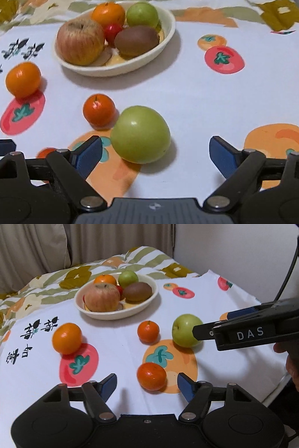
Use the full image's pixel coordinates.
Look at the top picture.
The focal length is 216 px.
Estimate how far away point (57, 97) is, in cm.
28.4
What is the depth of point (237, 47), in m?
0.317
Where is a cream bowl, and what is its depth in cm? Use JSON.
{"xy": [168, 35], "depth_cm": 29.4}
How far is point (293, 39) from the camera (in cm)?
31.2
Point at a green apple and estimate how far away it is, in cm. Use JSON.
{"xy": [140, 138], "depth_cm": 18.0}
